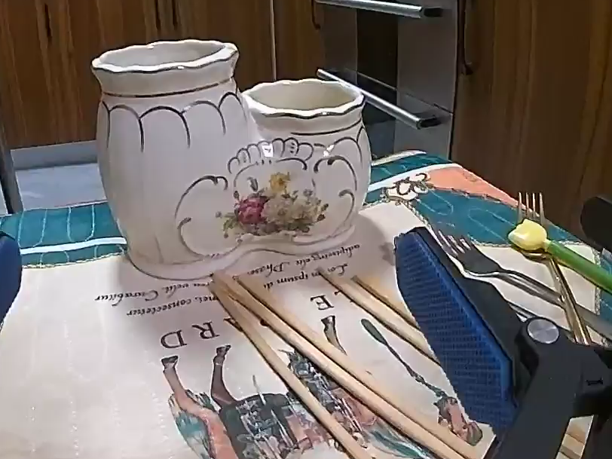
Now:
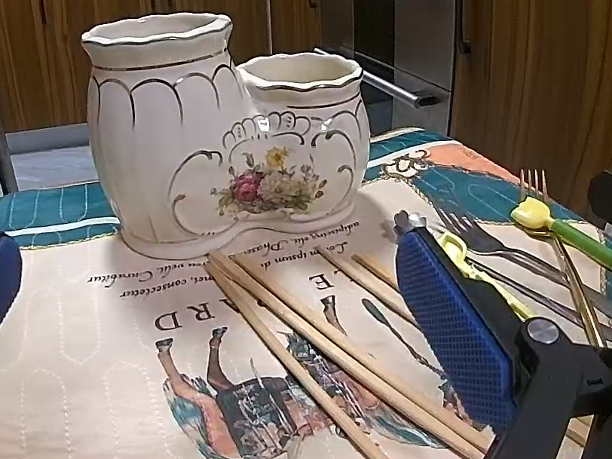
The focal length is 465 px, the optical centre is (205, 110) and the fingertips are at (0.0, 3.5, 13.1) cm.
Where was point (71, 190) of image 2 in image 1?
[79, 210]
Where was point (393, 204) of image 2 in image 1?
[393, 226]
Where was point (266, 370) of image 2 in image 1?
[268, 387]
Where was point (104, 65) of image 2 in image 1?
[113, 92]
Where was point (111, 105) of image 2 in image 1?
[120, 130]
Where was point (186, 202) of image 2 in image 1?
[192, 224]
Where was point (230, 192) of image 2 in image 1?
[234, 215]
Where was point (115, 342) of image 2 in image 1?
[122, 359]
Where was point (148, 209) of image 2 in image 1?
[155, 231]
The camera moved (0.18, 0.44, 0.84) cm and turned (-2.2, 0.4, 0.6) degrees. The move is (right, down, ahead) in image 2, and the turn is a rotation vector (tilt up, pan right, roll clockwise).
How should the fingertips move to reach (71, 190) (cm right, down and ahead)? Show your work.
In image 1: (79, 210)
Lens distortion: small
With the camera's turn undone = (79, 210) rotated by (2.2, -0.4, -0.6) degrees = (77, 193)
Disparity in x = 77 - 71 = 6 px, too small to triangulate
Depth by eye ≈ 34.1 cm
Right of the camera ≈ -10.2 cm
Down from the camera ≈ 6.1 cm
Offset = (right, down, depth) - fingertips = (-10.2, 6.1, 34.1) - (0.0, 3.5, 13.1) = (-10.2, 2.6, 21.0) cm
Between the fingers? no
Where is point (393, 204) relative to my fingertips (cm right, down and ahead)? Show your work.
In image 1: (393, 226)
Lens distortion: too large to triangulate
Depth by eye ≈ 30.2 cm
Right of the camera ≈ 13.2 cm
Down from the camera ≈ 6.6 cm
Offset = (right, down, depth) - fingertips = (13.2, 6.6, 30.2) - (0.0, 3.5, 13.1) = (13.2, 3.1, 17.1) cm
Between the fingers? no
